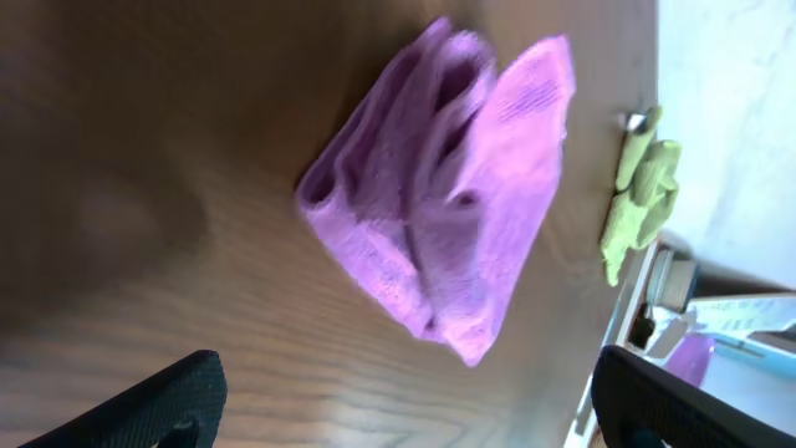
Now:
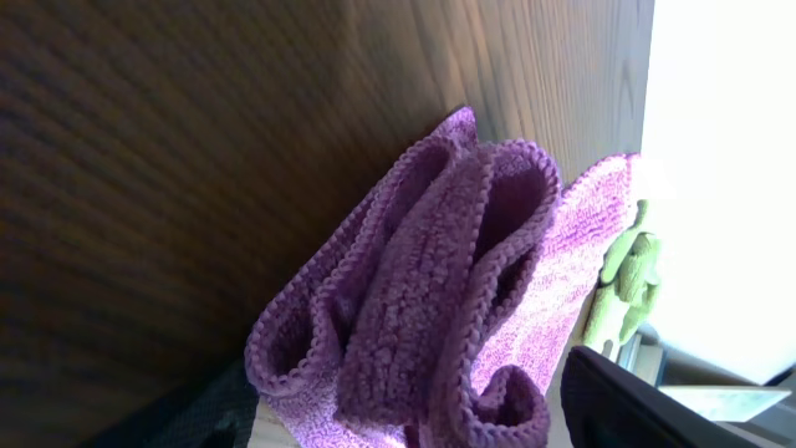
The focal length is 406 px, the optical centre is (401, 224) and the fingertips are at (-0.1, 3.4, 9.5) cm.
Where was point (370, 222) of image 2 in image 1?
[366, 107]
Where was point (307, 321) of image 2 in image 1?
[330, 172]
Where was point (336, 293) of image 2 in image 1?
[350, 157]
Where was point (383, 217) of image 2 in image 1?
[375, 102]
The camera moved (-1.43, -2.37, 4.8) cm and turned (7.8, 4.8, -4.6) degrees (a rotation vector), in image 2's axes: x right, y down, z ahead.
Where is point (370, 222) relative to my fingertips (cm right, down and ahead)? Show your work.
Same point in image 1: (366, 107)
Lens distortion: small
Corrected for the turn = (366, 107) rotated by (-7.8, -4.8, 4.6) degrees = (340, 160)
Shift in y = 160 - 222 = -62 px
Pixels from centre = 160 - 224 = -64 px
Depth = (focal length × move down - pixels from centre × move ahead) / shift = (406 × (-2.37) - (-64) × 4.8) / (-62) = (-962.22 - (-307.2)) / (-62) = -655.02 / (-62) = 10.6 cm
Right of the camera = (x - centre x) × depth / focal length = (370 - 401) × 10.6 / 406 = -0.8 cm
Down from the camera = (y - centre y) × depth / focal length = (222 - 224) × 10.6 / 406 = -0.1 cm
From the fingertips = (right, down, depth) - fingertips = (-0.8, -0.1, 10.6) - (-0.1, 3.4, 9.5) = (-0.7, -3.5, 1.1) cm
Would the fingertips close on that exact spot? no
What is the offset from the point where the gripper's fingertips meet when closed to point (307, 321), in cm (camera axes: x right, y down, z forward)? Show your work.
Same point in image 1: (330, 172)
Lens distortion: small
Corrected for the turn = (330, 172) rotated by (-7.8, -4.8, 4.6) degrees = (297, 220)
Shift in y = 220 - 321 = -101 px
Pixels from centre = 220 - 224 = -4 px
Depth = (focal length × move down - pixels from centre × move ahead) / shift = (406 × (-2.37) - (-4) × 4.8) / (-101) = (-962.22 - (-19.2)) / (-101) = -943.02 / (-101) = 9.3 cm
Right of the camera = (x - centre x) × depth / focal length = (307 - 401) × 9.3 / 406 = -2.2 cm
Down from the camera = (y - centre y) × depth / focal length = (321 - 224) × 9.3 / 406 = 2.2 cm
From the fingertips = (right, down, depth) - fingertips = (-2.2, 2.2, 9.3) - (-0.1, 3.4, 9.5) = (-2.1, -1.2, -0.2) cm
Would the fingertips close on that exact spot? maybe
